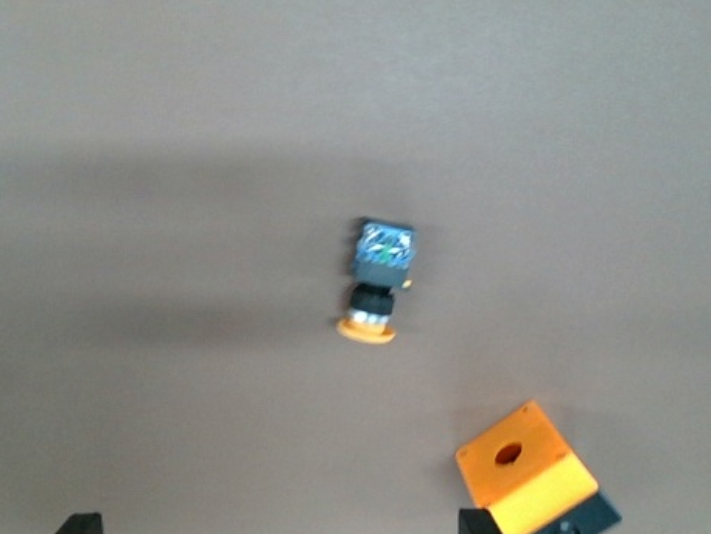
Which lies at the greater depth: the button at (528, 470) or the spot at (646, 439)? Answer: The spot at (646, 439)
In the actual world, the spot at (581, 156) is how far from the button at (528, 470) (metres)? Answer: 0.204 m
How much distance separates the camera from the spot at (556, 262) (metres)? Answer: 0.415 m
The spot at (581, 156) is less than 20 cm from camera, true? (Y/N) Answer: N
